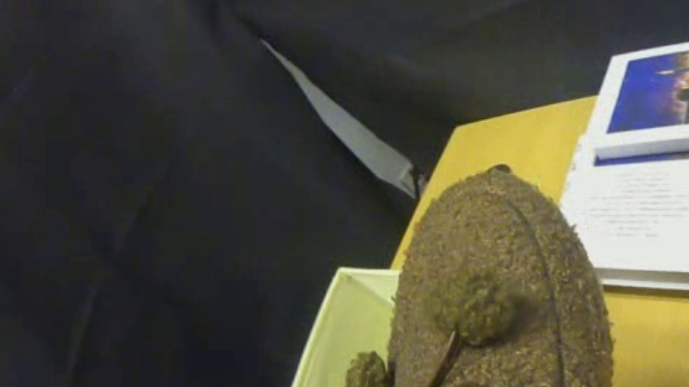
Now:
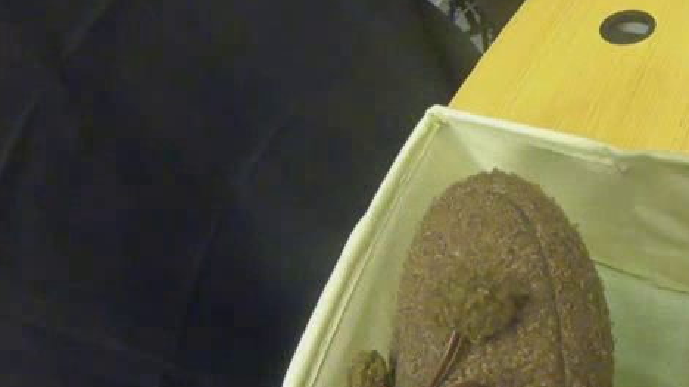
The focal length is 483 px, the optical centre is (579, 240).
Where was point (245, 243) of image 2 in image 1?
[277, 384]
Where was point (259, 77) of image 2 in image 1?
[262, 256]
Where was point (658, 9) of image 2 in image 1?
[511, 157]
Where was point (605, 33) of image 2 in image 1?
hidden
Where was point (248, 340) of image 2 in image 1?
out of view
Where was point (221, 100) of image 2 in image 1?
[237, 276]
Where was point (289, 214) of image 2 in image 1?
hidden
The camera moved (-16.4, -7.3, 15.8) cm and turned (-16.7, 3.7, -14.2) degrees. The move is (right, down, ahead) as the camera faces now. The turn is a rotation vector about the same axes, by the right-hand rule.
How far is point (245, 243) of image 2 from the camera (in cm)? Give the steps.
Match in image 1: (277, 384)
Lens distortion: too large to triangulate
Depth ≈ 65.0 cm
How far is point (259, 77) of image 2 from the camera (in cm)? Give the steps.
Match in image 1: (262, 256)
Lens distortion: too large to triangulate
Depth ≈ 57.0 cm
